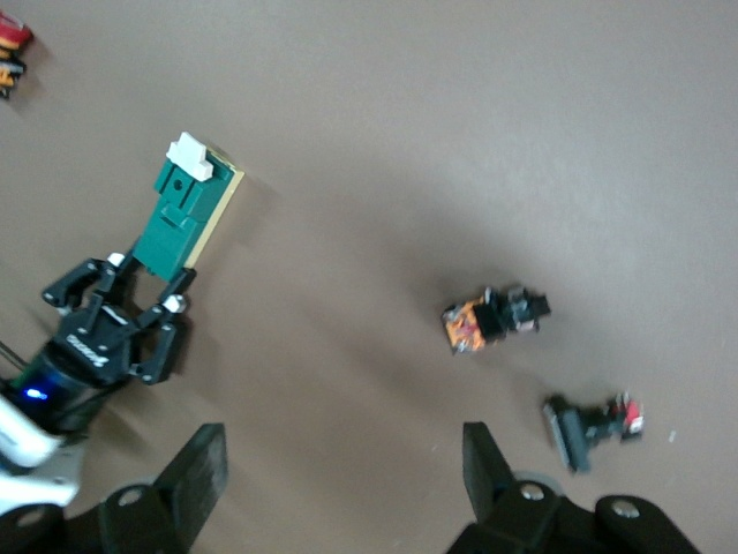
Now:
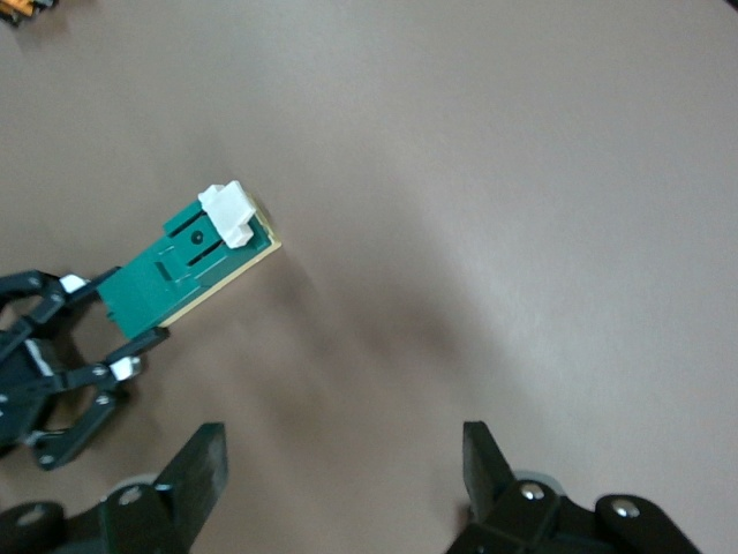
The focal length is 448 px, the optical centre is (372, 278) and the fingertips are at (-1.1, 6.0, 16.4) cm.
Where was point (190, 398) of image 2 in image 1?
[231, 315]
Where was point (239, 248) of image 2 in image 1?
[208, 180]
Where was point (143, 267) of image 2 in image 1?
[155, 225]
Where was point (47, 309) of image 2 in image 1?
[107, 281]
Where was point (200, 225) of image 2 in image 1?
[176, 175]
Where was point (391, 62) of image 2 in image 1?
out of view
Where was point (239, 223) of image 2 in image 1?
[199, 161]
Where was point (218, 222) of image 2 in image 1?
[186, 166]
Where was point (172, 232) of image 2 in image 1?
[161, 189]
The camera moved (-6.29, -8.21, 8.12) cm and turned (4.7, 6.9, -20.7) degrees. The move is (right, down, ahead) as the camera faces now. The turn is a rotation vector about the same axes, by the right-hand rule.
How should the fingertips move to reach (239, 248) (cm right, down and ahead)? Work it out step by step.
In image 1: (208, 180)
Lens distortion: small
Corrected for the turn = (208, 180) rotated by (-4.7, -6.9, 20.7) degrees = (190, 151)
Parallax in y = 151 - 248 = -97 px
Pixels from centre = 151 - 278 = -127 px
Depth = (focal length * move down - pixels from centre * move ahead) / parallax = (448 * (-8.21) - (-127) * 8.12) / (-97) = (-3678.08 - (-1031.24)) / (-97) = -2646.84 / (-97) = 27.3 cm
Right of the camera = (x - centre x) * depth / focal length = (239 - 372) * 27.3 / 448 = -8.1 cm
Down from the camera = (y - centre y) * depth / focal length = (248 - 278) * 27.3 / 448 = -1.8 cm
From the fingertips = (right, down, depth) - fingertips = (-8.1, -1.8, 27.3) - (-1.1, 6.0, 16.4) = (-7.0, -7.8, 10.9) cm
Would the fingertips close on that exact spot? no
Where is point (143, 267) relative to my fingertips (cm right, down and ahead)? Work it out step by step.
In image 1: (155, 225)
Lens distortion: small
Corrected for the turn = (155, 225) rotated by (-4.7, -6.9, 20.7) degrees = (118, 172)
Parallax in y = 172 - 267 = -95 px
Pixels from centre = 172 - 278 = -106 px
Depth = (focal length * move down - pixels from centre * move ahead) / parallax = (448 * (-8.21) - (-106) * 8.12) / (-95) = (-3678.08 - (-860.72)) / (-95) = -2817.36 / (-95) = 29.7 cm
Right of the camera = (x - centre x) * depth / focal length = (143 - 372) * 29.7 / 448 = -15.2 cm
Down from the camera = (y - centre y) * depth / focal length = (267 - 278) * 29.7 / 448 = -0.7 cm
From the fingertips = (right, down, depth) - fingertips = (-15.2, -0.7, 29.7) - (-1.1, 6.0, 16.4) = (-14.1, -6.7, 13.3) cm
Would the fingertips close on that exact spot? no
